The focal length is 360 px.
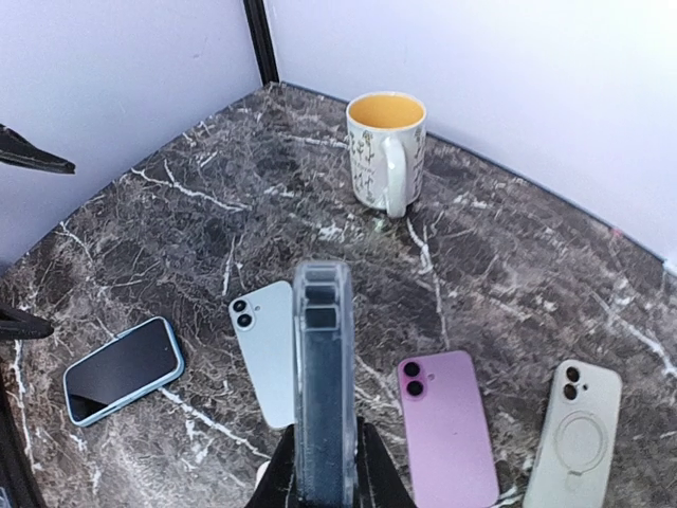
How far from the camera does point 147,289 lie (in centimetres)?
40.2

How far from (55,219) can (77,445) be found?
443mm

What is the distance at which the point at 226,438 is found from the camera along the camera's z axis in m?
0.288

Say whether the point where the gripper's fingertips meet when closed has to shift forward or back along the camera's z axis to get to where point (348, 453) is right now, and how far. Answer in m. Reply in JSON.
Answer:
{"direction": "back", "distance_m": 0.033}

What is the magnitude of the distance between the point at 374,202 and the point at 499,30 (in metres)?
0.284

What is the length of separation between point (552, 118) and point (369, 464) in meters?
0.486

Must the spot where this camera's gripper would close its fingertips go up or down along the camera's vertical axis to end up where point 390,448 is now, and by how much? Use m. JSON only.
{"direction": "down", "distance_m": 0.110}

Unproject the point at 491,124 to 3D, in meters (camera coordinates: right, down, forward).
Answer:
(0.239, -0.191, 0.472)

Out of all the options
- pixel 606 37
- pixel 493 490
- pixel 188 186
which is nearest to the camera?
pixel 493 490

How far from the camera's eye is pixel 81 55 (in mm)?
446

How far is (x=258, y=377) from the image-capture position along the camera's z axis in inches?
12.46

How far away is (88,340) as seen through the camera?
1.192 ft

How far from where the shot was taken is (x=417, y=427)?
0.274 meters

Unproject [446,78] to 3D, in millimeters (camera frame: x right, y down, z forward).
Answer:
(176, -261, 476)

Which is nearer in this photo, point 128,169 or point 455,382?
point 455,382

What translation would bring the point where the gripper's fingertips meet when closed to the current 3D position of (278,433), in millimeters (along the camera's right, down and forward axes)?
(-44, 104, 195)

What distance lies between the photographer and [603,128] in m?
0.345

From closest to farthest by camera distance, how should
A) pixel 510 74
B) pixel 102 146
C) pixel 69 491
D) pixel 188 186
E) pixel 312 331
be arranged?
pixel 312 331
pixel 69 491
pixel 510 74
pixel 188 186
pixel 102 146

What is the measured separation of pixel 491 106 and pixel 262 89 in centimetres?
46.1

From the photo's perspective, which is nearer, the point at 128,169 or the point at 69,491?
the point at 69,491

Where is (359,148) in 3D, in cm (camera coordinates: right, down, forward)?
(3.3, -11.4, 37.8)

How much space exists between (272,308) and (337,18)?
496mm

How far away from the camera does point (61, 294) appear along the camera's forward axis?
41.2cm

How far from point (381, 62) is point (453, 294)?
1.320 feet

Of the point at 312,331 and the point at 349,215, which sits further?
the point at 349,215

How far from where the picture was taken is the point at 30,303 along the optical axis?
40.8 cm

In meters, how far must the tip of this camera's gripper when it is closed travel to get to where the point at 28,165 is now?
0.197
